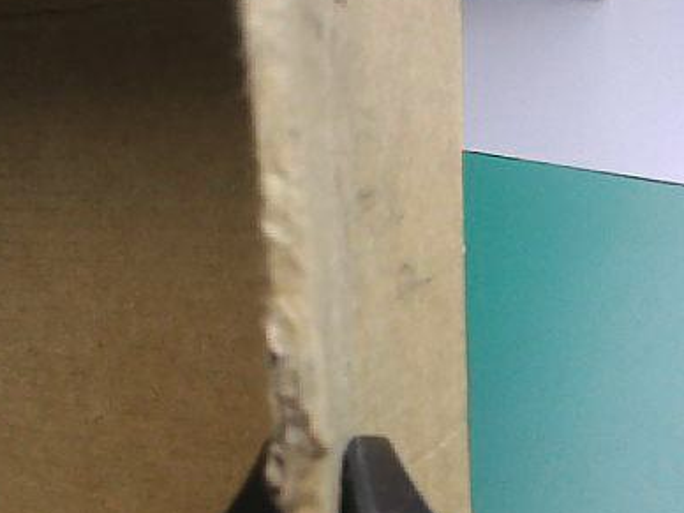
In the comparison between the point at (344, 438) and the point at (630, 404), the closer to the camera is the point at (344, 438).
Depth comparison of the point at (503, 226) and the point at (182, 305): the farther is the point at (503, 226).
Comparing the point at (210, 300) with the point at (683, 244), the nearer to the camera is the point at (210, 300).
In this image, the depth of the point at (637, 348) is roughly 0.52 m.
